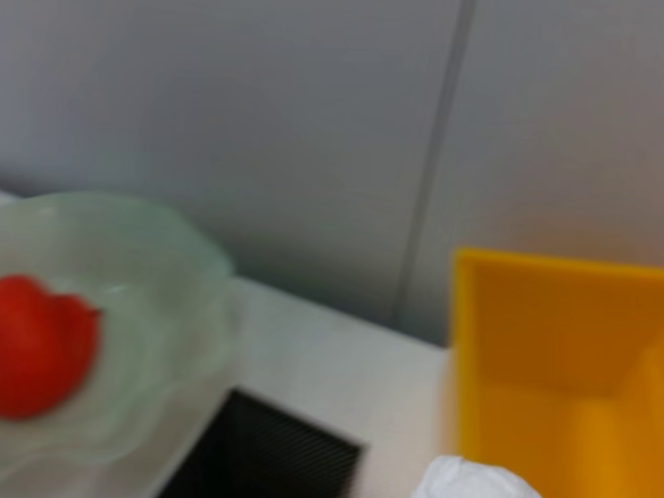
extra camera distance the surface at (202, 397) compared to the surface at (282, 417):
12.2 cm
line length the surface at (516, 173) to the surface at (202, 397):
24.1 cm
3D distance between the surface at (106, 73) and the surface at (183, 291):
15.4 cm
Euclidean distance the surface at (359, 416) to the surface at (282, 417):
12.9 cm
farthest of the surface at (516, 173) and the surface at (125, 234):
the surface at (125, 234)
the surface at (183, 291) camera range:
47.2 cm
